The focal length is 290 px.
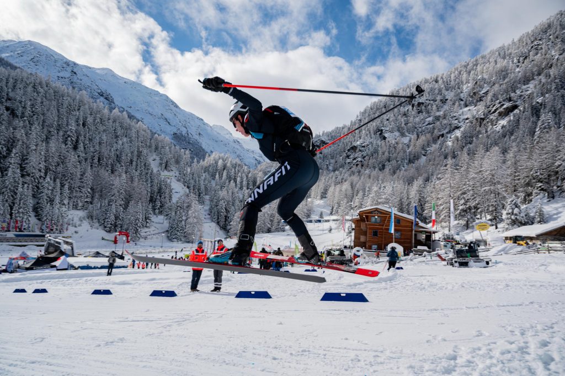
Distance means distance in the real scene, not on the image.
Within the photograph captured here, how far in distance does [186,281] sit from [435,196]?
228 feet

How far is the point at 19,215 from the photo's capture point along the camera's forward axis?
5725cm

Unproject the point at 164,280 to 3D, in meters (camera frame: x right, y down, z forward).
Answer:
(-5.59, 4.37, 13.91)

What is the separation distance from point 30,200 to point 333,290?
237ft

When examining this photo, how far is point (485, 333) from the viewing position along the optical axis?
487 centimetres

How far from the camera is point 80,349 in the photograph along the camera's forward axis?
407 centimetres

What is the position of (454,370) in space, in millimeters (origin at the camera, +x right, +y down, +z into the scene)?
(2106, 2238, 3590)

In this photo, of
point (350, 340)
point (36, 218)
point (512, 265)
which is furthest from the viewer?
point (36, 218)

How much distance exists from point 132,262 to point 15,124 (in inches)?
3009

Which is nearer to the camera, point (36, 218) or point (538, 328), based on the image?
point (538, 328)

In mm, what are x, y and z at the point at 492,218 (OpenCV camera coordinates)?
(39475, 5706, 55094)

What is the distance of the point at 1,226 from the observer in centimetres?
5419

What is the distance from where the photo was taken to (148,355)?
3.97 metres

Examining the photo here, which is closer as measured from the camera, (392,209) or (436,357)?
(436,357)

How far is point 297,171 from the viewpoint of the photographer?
12.4 feet

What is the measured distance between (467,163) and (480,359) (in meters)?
72.0

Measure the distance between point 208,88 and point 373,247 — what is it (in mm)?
45134

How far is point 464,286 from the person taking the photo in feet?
37.3

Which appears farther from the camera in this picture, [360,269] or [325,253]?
[325,253]

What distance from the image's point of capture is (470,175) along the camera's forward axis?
59.5 metres

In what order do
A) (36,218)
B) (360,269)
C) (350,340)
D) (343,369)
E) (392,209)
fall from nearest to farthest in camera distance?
(343,369) < (350,340) < (360,269) < (392,209) < (36,218)

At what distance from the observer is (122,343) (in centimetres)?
437

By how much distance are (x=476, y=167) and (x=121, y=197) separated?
86.3 meters
